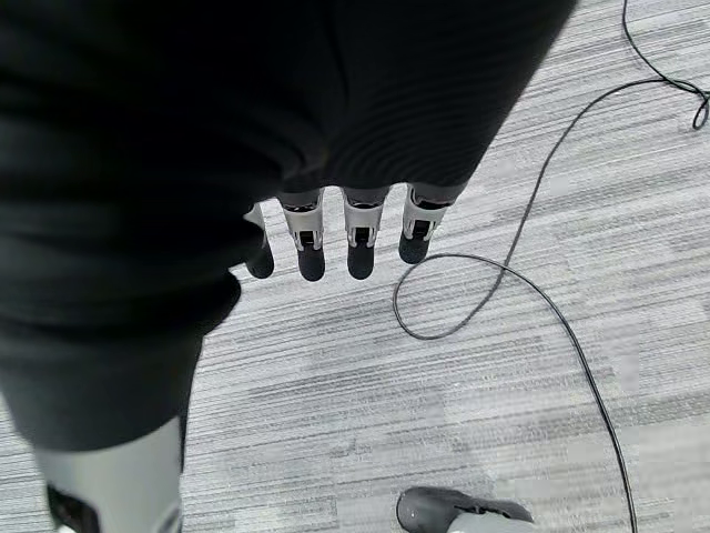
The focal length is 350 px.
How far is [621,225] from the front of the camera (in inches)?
24.64

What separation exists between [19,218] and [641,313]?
0.761m

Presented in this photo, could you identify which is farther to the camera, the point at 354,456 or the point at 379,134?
the point at 354,456

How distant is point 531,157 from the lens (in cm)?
70.3

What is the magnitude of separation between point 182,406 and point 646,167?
873mm

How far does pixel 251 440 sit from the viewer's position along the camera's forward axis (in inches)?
25.53

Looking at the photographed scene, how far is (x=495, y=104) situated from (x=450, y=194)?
0.206 feet

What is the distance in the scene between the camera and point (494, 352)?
602 mm

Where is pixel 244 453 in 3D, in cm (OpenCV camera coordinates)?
(-17.1, 30.9, 64.4)

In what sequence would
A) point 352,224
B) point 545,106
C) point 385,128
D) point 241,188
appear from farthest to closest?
point 545,106 > point 352,224 > point 385,128 > point 241,188

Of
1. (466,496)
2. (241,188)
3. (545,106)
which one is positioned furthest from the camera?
(545,106)

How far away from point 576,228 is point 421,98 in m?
0.706

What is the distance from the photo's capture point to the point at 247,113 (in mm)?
57

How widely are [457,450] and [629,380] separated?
292mm

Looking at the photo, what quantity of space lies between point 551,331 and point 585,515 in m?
0.275

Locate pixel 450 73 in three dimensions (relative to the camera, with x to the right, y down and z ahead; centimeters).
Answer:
(2.3, -4.2, 7.0)

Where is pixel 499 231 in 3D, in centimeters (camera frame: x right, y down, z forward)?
(30.7, -10.1, 66.5)

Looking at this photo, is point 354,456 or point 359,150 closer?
point 359,150

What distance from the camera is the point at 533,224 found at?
0.658 m

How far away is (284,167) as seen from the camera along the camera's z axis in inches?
3.05

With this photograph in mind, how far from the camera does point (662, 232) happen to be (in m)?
0.607

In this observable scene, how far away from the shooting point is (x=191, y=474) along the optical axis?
66.4cm

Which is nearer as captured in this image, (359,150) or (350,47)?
(350,47)
